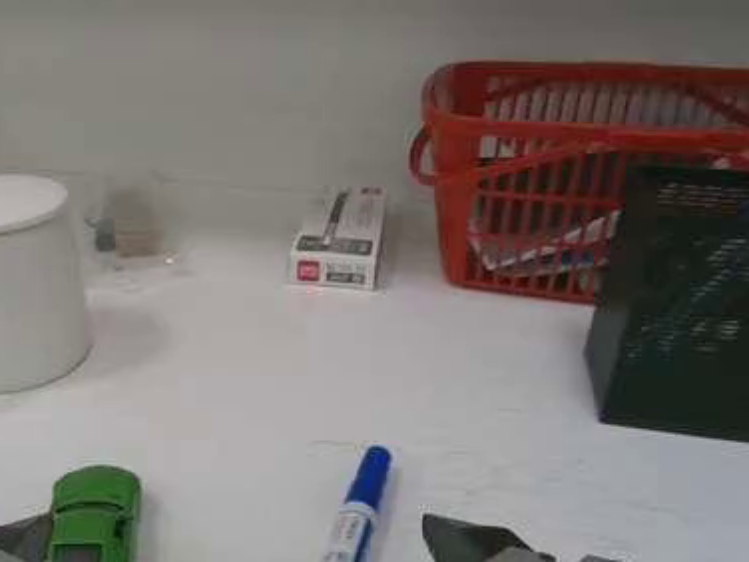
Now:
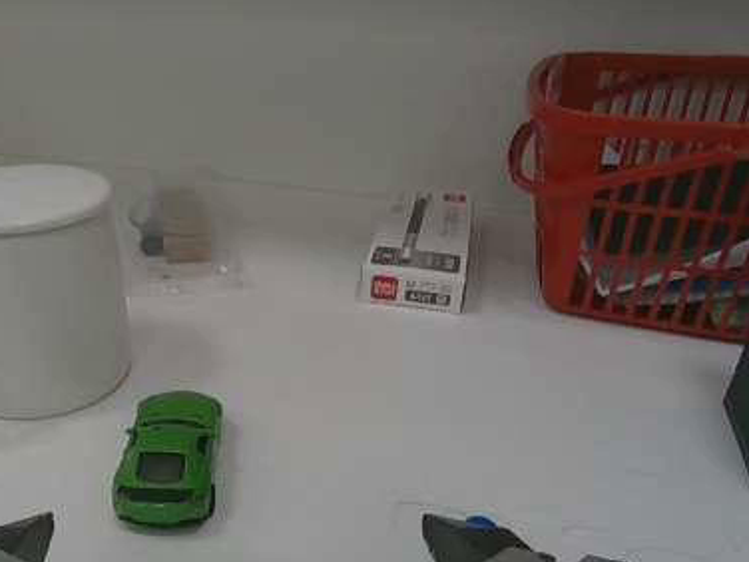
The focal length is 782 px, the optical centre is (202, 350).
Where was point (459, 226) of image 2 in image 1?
[373, 215]
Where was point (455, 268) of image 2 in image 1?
[368, 251]
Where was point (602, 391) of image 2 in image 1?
[488, 349]
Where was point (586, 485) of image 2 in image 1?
[468, 421]
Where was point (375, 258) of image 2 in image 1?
[300, 245]
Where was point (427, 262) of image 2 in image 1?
[344, 247]
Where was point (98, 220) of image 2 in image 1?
[61, 220]
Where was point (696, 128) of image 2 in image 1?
[552, 128]
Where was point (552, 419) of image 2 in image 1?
[445, 373]
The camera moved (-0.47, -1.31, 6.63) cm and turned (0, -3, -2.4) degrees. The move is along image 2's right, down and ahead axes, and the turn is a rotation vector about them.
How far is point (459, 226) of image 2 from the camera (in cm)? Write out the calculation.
Same point in image 1: (373, 215)
Lens distortion: small
Without the rotation = (373, 215) rotated by (0, 3, 2.4) degrees = (422, 221)
Parallax in x = 422 - 459 = -37 px
Pixels from centre = 422 - 202 = 220 px
Depth = (focal length * move right - pixels from centre * move ahead) / parallax = (782 * (-0.47) - 220 * 6.63) / (-37) = (-367.54 - 1458.6) / (-37) = -1826.14 / (-37) = 49.4 cm
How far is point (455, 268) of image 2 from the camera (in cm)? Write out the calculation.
Same point in image 1: (368, 251)
Lens distortion: small
Without the rotation = (368, 251) rotated by (0, 3, 2.4) degrees = (415, 258)
Parallax in x = 415 - 455 = -40 px
Pixels from centre = 415 - 202 = 213 px
Depth = (focal length * move right - pixels from centre * move ahead) / parallax = (782 * (-0.47) - 213 * 6.63) / (-40) = (-367.54 - 1412.19) / (-40) = -1779.73 / (-40) = 44.5 cm
